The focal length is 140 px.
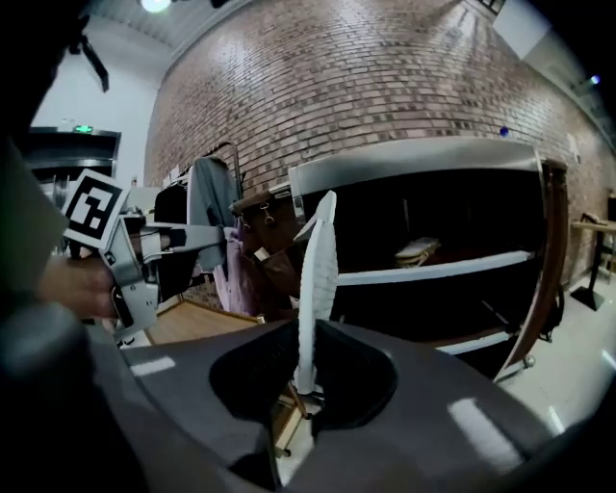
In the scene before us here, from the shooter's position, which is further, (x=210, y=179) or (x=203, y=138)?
(x=203, y=138)

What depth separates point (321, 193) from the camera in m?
0.34

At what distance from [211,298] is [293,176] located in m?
1.57

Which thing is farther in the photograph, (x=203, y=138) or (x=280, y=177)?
(x=203, y=138)

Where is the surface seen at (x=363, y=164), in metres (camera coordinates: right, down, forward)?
(0.117, -0.180, 0.282)

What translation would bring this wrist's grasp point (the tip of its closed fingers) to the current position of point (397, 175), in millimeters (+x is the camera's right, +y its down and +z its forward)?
(192, -203, 156)

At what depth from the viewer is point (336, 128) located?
0.68 meters

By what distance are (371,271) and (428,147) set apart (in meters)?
0.33

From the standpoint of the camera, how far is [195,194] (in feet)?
1.61

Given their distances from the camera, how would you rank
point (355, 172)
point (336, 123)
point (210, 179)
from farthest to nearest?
point (336, 123) → point (210, 179) → point (355, 172)

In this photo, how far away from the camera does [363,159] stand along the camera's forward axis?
0.918 feet

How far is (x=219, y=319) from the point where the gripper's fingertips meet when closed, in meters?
0.54

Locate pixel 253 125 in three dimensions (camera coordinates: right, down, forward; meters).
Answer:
(-0.397, -0.860, 0.819)

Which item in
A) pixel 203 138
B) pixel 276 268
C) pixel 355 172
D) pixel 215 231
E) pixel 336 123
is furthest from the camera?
pixel 203 138

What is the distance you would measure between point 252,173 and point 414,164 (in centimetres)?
94.5

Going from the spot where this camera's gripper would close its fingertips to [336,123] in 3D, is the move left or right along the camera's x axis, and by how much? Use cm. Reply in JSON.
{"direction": "right", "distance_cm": 16.0}

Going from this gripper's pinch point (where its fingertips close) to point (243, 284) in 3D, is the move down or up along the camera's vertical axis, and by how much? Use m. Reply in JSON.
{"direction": "down", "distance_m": 0.122}

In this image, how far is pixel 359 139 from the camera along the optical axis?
0.66m

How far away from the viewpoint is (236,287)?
595mm

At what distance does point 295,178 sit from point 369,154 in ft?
0.59

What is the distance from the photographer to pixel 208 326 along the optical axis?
41.9 centimetres

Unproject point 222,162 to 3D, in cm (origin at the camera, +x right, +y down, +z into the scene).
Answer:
(-50.2, -48.9, 69.9)

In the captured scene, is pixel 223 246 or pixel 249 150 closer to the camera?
pixel 223 246

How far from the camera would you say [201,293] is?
1364 millimetres

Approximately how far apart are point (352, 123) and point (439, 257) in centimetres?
79.8

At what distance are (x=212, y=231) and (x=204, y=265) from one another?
0.46 meters

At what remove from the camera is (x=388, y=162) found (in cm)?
26.2
